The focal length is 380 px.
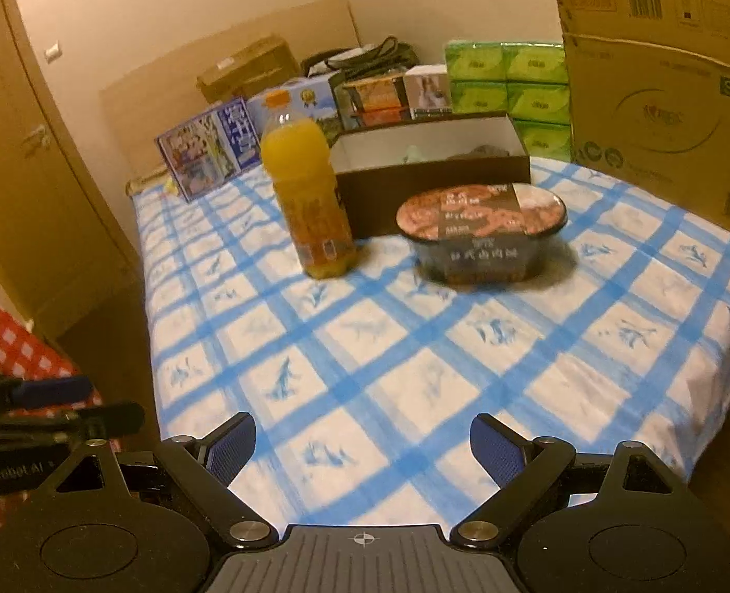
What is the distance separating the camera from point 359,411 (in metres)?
0.38

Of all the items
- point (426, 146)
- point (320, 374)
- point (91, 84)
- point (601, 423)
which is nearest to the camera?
point (601, 423)

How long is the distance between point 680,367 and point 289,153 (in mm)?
514

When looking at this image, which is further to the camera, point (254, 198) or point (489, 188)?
point (254, 198)

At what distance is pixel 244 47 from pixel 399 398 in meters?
1.87

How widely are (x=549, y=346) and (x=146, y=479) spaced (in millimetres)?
395

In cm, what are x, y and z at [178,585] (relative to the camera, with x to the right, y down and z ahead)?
(-2.6, 3.9, 3.8)

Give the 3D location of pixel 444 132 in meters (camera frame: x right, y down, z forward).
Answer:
(0.155, -0.324, 0.710)

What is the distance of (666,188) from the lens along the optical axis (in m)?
0.51

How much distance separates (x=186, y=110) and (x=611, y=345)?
74.15 inches

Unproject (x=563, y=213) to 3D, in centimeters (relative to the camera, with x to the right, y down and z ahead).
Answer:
(23.5, -10.3, 41.5)

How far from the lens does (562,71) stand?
583 mm

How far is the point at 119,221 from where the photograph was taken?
5.499ft

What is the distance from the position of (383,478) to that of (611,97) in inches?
26.91

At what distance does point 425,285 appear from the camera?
1.645 ft

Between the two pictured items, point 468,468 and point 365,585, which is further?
point 468,468

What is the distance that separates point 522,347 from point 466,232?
0.14 meters

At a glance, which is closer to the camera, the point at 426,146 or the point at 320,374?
the point at 320,374

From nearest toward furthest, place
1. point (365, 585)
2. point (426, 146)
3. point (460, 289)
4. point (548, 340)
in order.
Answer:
point (365, 585), point (548, 340), point (460, 289), point (426, 146)

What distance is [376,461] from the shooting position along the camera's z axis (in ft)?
1.10

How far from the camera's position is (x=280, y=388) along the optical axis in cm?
43.2

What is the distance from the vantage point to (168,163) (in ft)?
3.15

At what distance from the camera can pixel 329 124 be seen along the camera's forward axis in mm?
1045
